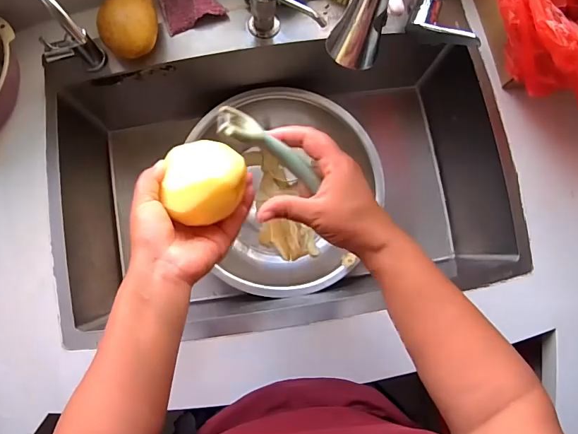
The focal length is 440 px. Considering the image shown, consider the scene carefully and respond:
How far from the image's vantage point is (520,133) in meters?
0.597

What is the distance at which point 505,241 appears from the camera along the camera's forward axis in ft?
2.003

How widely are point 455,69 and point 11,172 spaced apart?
71.6 cm

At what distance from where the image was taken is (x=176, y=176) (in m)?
0.379

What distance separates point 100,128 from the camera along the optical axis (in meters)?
0.722

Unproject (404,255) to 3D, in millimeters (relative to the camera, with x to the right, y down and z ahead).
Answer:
(100, 33, 366)

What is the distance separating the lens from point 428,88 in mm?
769

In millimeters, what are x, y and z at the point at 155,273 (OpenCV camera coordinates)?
(-108, 46, 341)

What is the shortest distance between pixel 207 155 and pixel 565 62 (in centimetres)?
43.3

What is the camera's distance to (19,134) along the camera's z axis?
54.6 centimetres

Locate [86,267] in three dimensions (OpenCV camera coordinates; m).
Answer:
(-0.290, 0.073, 0.577)

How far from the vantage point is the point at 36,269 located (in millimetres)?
529

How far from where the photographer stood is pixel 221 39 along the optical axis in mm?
591

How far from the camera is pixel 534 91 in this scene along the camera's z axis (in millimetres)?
506
